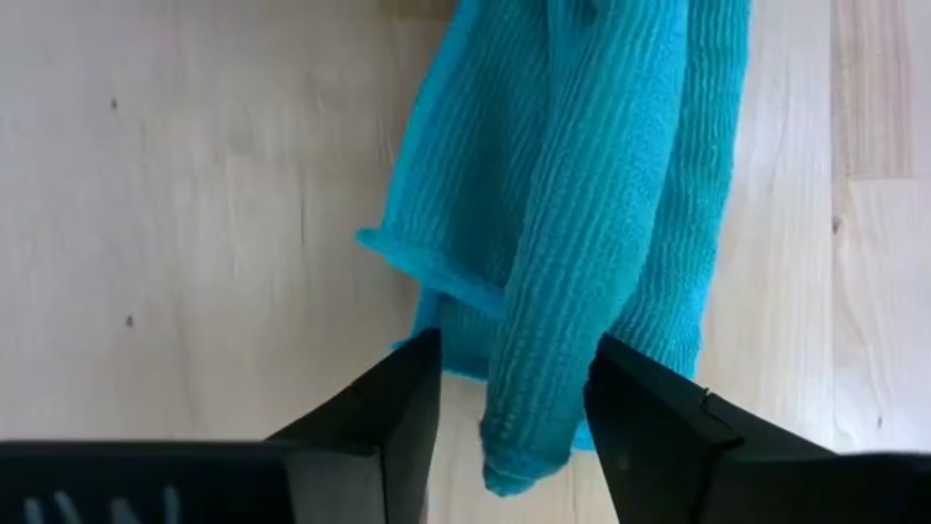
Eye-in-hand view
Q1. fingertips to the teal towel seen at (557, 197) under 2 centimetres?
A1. no

